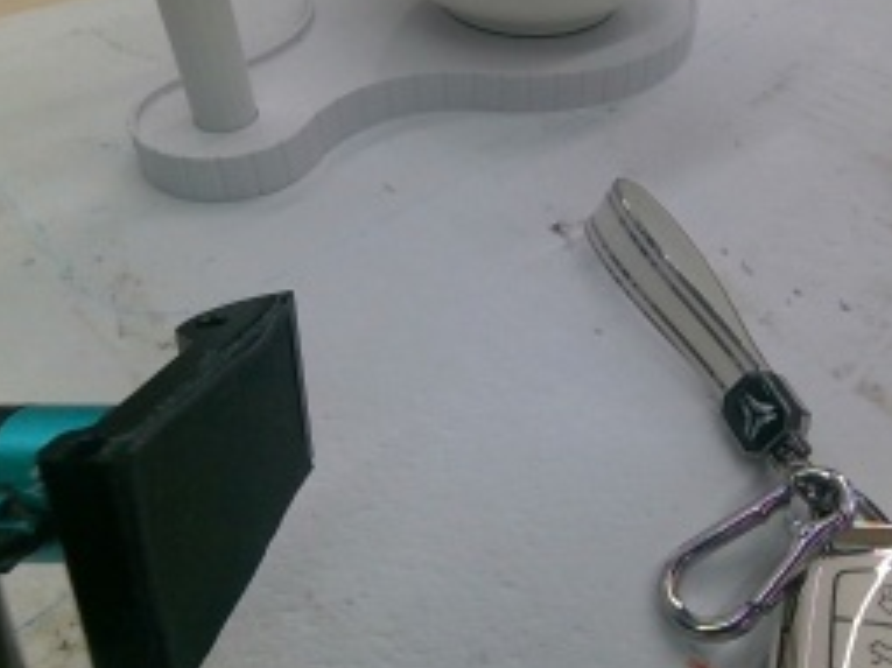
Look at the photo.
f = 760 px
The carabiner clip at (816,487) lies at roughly 16.1 cm from the camera.
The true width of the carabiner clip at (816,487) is 1.9 cm.
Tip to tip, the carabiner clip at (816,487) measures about 4.6 cm.
